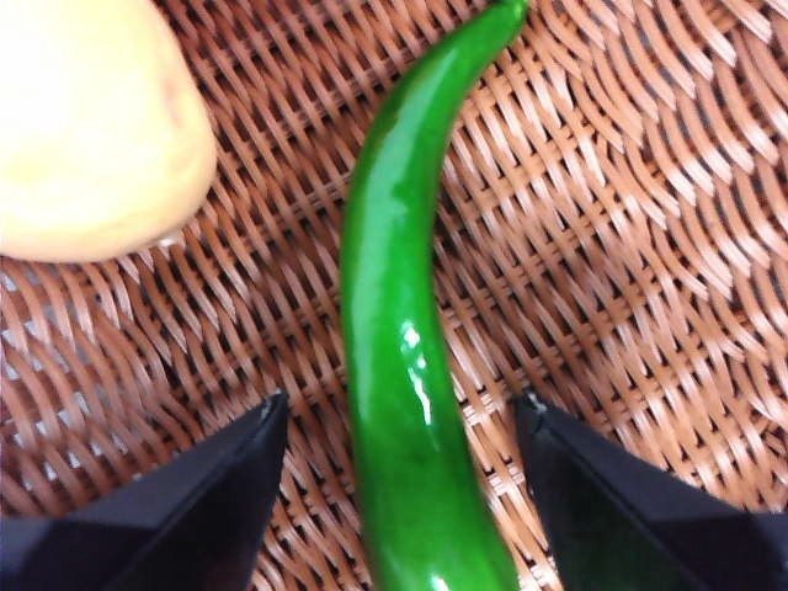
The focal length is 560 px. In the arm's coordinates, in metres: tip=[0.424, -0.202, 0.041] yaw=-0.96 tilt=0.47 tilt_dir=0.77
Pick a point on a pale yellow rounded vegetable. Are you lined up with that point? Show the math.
Pale yellow rounded vegetable: at (94, 129)
Spot straight below the gripper: (402, 409)
Gap right in the image ≈ -0.055 m
Gap up in the image ≈ 0.056 m
Image right, in the arm's axes = (cos(yaw), sin(yaw)) = (cos(-0.96), sin(-0.96)) = (0.574, -0.819)
Image up, in the arm's axes = (-sin(yaw), cos(yaw)) = (0.819, 0.574)
Move = gap right * image right + gap up * image up = -0.055 * (0.574, -0.819) + 0.056 * (0.819, 0.574) = (0.014, 0.077) m
Target = tip + move = (0.424, -0.202) + (0.014, 0.077) = (0.438, -0.125) m
Distance to move = sqrt(0.014^2 + 0.077^2) = 0.078 m
Lined up (within 0.02 m)? 0.078 >= 0.02, so no
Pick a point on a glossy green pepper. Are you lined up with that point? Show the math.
Glossy green pepper: at (399, 331)
Spot straight below the gripper: (402, 409)
Gap right in the image ≈ 0.000 m
Gap up in the image ≈ 0.018 m
Image right, in the arm's axes = (cos(yaw), sin(yaw)) = (cos(-0.96), sin(-0.96)) = (0.574, -0.819)
Image up, in the arm's axes = (-sin(yaw), cos(yaw)) = (0.819, 0.574)
Move = gap right * image right + gap up * image up = 0.000 * (0.574, -0.819) + 0.018 * (0.819, 0.574) = (0.015, 0.010) m
Target = tip + move = (0.424, -0.202) + (0.015, 0.010) = (0.439, -0.192) m
Distance to move = sqrt(0.015^2 + 0.010^2) = 0.018 m
Lined up (within 0.02 m)? 0.018 < 0.02, so yes
